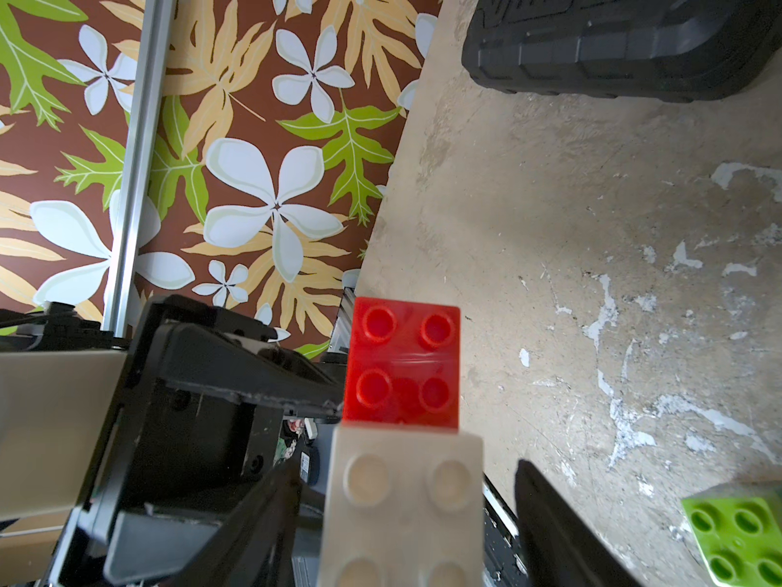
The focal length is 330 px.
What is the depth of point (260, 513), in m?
0.075
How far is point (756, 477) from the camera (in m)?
0.192
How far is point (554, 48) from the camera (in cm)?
26.9
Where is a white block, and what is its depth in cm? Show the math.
Pixel: (403, 508)
Opposite edges: (325, 504), (482, 504)
Size in pixels = 482 - 325 = 157 px
Real size: about 3.1 cm
Depth = focal length * real size / size in pixels = 330 * 3.1 / 157 = 6.5 cm
